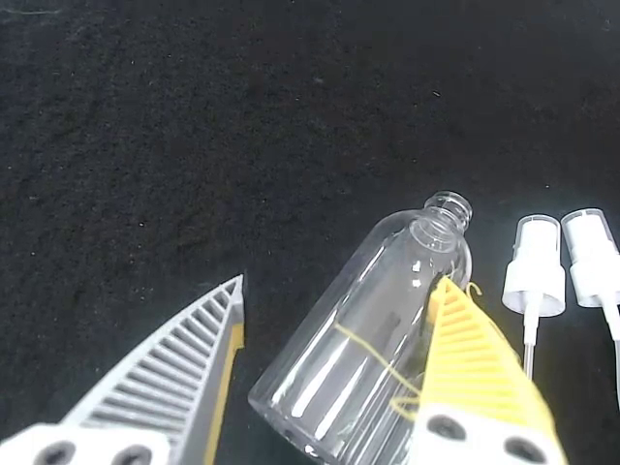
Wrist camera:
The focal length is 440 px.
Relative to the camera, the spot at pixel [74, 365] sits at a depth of 0.158m.
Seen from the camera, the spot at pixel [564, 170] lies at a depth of 0.236m.
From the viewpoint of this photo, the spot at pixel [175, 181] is 0.199m away.
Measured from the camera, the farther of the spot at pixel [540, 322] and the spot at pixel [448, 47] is the spot at pixel [448, 47].
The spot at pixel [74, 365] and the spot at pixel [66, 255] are 0.043m apart.
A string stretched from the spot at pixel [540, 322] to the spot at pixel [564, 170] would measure 0.091m.
